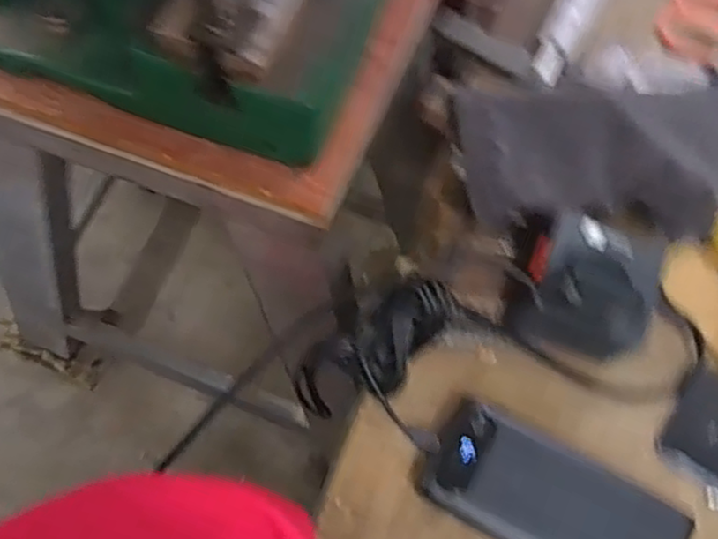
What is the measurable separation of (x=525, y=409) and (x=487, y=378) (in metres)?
0.034

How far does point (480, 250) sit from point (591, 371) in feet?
0.368

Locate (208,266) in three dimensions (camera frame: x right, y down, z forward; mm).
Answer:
(-292, -1, 1322)

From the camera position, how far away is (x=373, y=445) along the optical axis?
1.479 feet

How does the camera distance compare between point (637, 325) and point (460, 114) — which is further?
point (460, 114)

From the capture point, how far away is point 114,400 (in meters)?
1.255

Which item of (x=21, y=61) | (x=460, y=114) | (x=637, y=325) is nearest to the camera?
(x=637, y=325)

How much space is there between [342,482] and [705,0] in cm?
51.0

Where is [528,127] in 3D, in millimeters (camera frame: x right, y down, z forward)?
(112, -93, 478)

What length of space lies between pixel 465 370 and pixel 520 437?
61 mm

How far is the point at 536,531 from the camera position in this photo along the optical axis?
1.392ft

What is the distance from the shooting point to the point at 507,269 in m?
0.489

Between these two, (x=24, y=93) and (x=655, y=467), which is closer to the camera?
(x=655, y=467)

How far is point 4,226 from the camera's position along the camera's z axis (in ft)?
3.119

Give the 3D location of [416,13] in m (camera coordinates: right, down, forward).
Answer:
(0.053, -0.238, 0.676)

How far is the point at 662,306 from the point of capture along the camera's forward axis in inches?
19.13

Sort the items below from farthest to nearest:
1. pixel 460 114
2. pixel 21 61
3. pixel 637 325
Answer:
pixel 21 61
pixel 460 114
pixel 637 325

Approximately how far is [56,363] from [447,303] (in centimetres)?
99.6

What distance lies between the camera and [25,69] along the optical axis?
1.988 ft

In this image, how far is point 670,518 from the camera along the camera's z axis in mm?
413

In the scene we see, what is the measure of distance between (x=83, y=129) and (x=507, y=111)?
0.377 meters

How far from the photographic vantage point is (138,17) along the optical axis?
56.5 cm

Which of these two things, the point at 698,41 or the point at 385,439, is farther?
the point at 698,41
